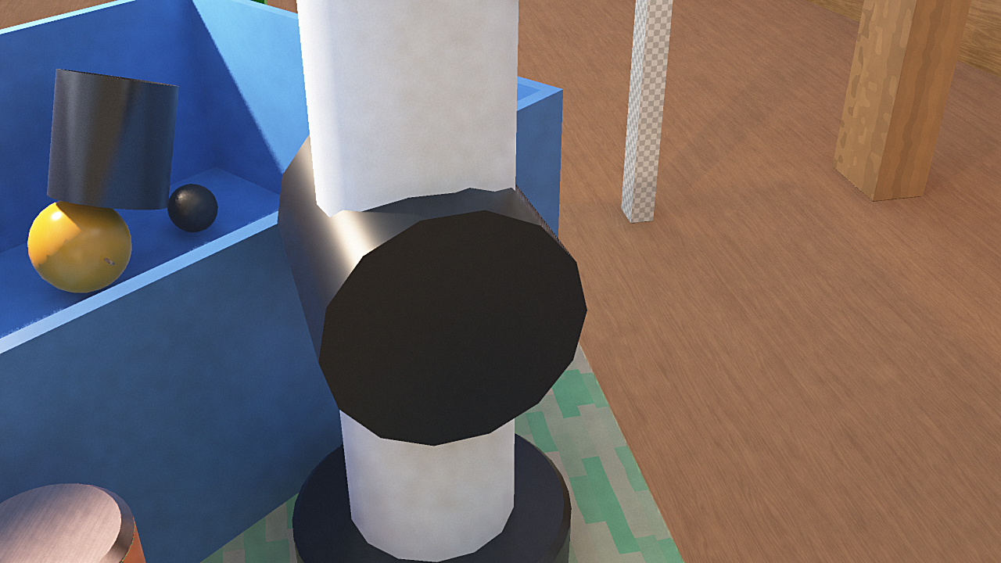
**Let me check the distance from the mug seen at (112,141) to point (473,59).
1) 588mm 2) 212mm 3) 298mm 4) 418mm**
4) 418mm

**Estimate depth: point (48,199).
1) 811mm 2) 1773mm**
1) 811mm

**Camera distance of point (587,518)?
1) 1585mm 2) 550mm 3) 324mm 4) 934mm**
2) 550mm

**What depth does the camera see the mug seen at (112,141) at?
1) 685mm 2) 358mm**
1) 685mm

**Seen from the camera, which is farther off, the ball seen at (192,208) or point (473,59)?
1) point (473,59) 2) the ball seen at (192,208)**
2) the ball seen at (192,208)

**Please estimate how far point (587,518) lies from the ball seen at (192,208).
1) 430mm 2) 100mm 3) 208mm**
1) 430mm

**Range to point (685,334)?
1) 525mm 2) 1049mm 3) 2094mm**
3) 2094mm

